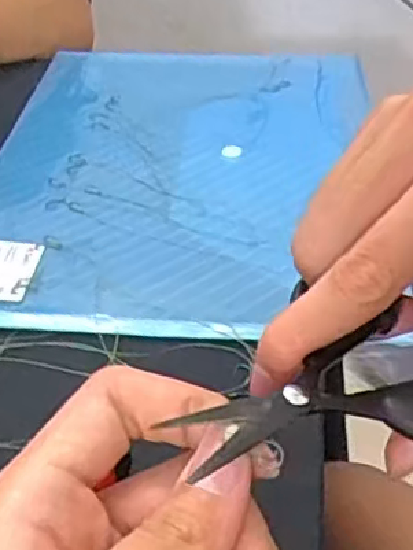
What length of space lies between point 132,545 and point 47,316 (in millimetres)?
202

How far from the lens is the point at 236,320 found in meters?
0.35

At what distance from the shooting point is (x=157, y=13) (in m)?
1.70

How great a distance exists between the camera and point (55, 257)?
1.301 feet

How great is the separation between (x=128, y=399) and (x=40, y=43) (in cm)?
49.3

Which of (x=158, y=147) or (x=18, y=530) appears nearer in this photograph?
(x=18, y=530)

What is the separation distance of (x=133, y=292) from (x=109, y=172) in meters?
0.12

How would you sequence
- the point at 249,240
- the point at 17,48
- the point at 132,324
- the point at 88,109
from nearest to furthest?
the point at 132,324, the point at 249,240, the point at 88,109, the point at 17,48

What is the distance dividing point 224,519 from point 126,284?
0.21m

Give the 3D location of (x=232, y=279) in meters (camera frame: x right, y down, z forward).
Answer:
(0.012, 0.002, 0.378)

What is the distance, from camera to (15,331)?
1.138 feet

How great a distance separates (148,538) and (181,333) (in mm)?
180

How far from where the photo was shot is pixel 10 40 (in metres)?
0.62

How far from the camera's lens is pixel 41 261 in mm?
392

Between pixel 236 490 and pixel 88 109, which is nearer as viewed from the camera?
pixel 236 490

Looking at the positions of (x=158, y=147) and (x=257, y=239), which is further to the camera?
(x=158, y=147)

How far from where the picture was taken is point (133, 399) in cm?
19.9

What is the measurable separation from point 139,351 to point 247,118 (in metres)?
0.23

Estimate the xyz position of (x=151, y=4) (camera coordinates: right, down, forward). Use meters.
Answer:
(-0.120, -0.586, 1.695)

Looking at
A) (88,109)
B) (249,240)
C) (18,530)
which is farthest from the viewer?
(88,109)

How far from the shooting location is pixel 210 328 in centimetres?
34.6

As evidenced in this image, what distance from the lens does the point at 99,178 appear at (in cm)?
46.2

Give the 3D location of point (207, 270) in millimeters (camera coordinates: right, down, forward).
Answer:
(1, -2, 384)
